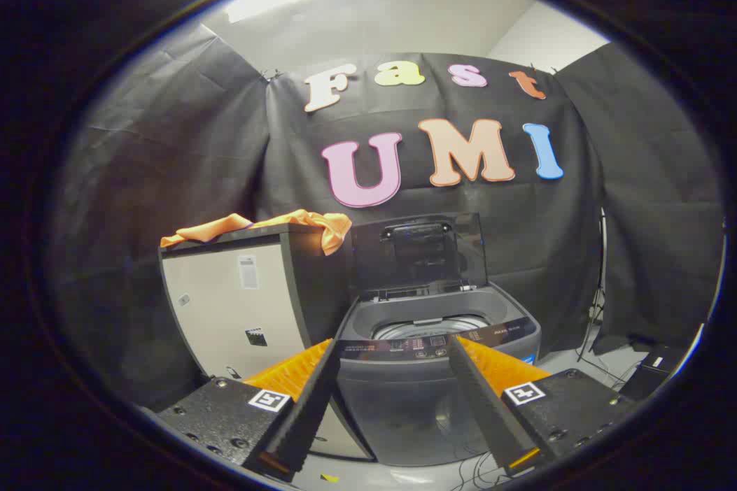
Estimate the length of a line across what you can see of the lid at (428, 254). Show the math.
Actual size ≈ 35.8 cm
Edge pixels: (354, 262), (484, 249)
Apparent size = √((484 − 354)² + (262 − 249)²) = 131 px
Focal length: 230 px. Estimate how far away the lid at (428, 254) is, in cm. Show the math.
Distance from the camera = focal length × actual size ÷ apparent size = 230 × 35.8 ÷ 131 = 62.9 cm
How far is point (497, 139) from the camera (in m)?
0.82
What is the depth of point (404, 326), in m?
0.57
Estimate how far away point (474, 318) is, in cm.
56.7
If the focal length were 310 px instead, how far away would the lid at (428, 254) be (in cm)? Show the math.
Distance from the camera = focal length × actual size ÷ apparent size = 310 × 35.8 ÷ 131 = 84.7 cm
